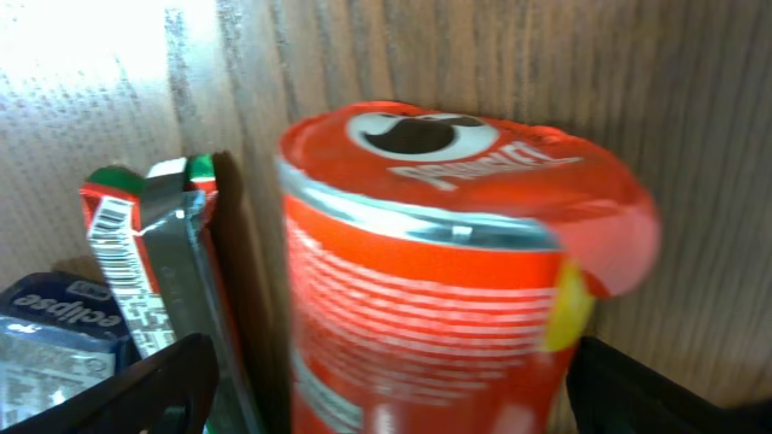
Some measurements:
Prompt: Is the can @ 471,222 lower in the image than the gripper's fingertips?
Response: No.

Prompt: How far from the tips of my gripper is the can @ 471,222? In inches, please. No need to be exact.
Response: 2in, roughly.

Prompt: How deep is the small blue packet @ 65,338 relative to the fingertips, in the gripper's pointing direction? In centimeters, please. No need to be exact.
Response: About 2cm, forward only.

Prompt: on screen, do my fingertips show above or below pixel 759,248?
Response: In the picture, the fingertips are below pixel 759,248.

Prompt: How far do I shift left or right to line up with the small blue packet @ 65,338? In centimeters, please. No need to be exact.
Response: Roughly 10cm to the left for the small blue packet @ 65,338.

